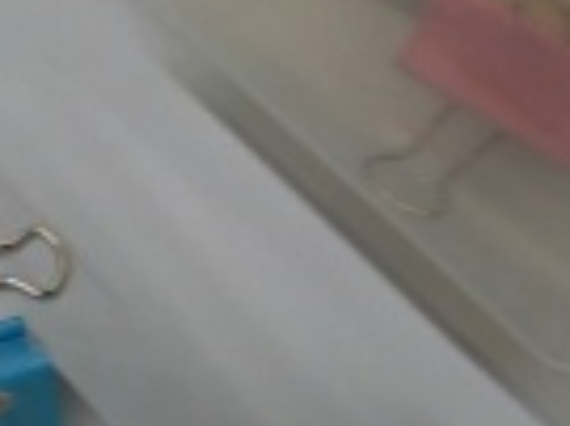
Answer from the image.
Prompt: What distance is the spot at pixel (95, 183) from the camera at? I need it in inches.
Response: ~8.1 in

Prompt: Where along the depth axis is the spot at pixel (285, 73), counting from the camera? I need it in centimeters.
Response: ~18.5 cm

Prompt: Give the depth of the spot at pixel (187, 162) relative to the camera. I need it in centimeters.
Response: ~21.4 cm

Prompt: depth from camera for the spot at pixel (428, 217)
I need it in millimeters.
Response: ~173 mm

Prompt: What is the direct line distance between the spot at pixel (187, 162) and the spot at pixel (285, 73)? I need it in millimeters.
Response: ~39 mm

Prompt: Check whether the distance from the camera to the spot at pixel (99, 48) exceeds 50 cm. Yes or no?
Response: no

